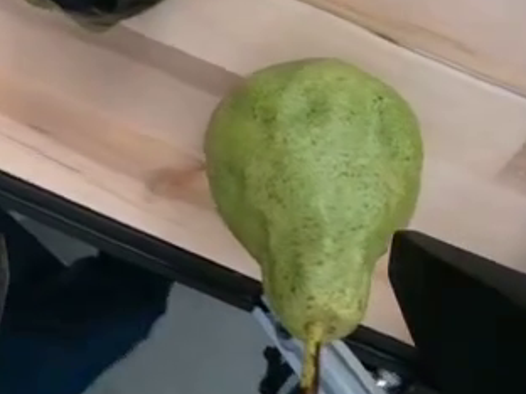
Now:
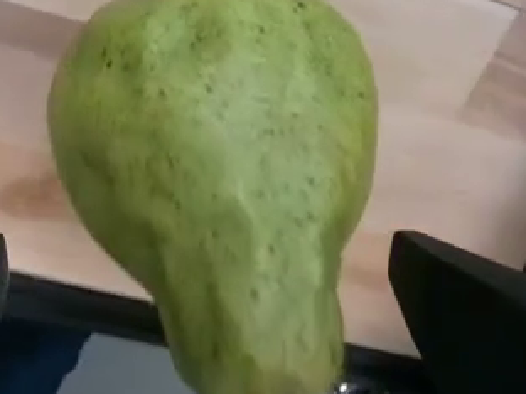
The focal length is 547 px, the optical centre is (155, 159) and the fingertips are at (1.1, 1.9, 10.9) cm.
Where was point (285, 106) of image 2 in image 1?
[357, 160]
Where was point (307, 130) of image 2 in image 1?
[368, 175]
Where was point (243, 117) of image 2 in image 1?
[331, 162]
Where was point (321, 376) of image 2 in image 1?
[350, 316]
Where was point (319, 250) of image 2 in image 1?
[363, 246]
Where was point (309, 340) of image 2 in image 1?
[347, 295]
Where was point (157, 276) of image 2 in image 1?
[263, 245]
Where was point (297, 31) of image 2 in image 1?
[373, 114]
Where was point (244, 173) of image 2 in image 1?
[325, 195]
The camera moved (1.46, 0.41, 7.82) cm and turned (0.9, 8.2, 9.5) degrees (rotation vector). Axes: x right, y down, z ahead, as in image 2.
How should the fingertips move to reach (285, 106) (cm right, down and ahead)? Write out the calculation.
Same point in image 1: (357, 160)
Lens distortion: small
Without the rotation = (357, 160) rotated by (-0.9, -8.2, -9.5) degrees = (270, 143)
Shift in y = 143 − 106 = 37 px
Pixels from centre = 143 − 159 = -16 px
Depth = (focal length × move down − pixels from centre × move ahead) / shift = (547 × 0.41 − (-16) × 7.82) / 37 = (224.27 − (-125.12)) / 37 = 349.39 / 37 = 9.4 cm
Right of the camera = (x − centre x) × depth / focal length = (285 − 155) × 9.4 / 547 = 2.2 cm
Down from the camera = (y − centre y) × depth / focal length = (106 − 159) × 9.4 / 547 = -0.9 cm
Offset = (right, down, depth) − fingertips = (2.2, -0.9, 9.4) − (1.1, 1.9, 10.9) = (1.1, -2.8, -1.5) cm
Between the fingers? no
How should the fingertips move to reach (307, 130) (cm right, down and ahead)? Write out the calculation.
Same point in image 1: (368, 175)
Lens distortion: small
Without the rotation = (368, 175) rotated by (-0.9, -8.2, -9.5) degrees = (283, 155)
Shift in y = 155 − 130 = 25 px
Pixels from centre = 155 − 159 = -4 px
Depth = (focal length × move down − pixels from centre × move ahead) / shift = (547 × 0.41 − (-4) × 7.82) / 25 = (224.27 − (-31.28)) / 25 = 255.55 / 25 = 10.2 cm
Right of the camera = (x − centre x) × depth / focal length = (307 − 155) × 10.2 / 547 = 2.8 cm
Down from the camera = (y − centre y) × depth / focal length = (130 − 159) × 10.2 / 547 = -0.5 cm
Offset = (right, down, depth) − fingertips = (2.8, -0.5, 10.2) − (1.1, 1.9, 10.9) = (1.7, -2.4, -0.7) cm
Between the fingers? no
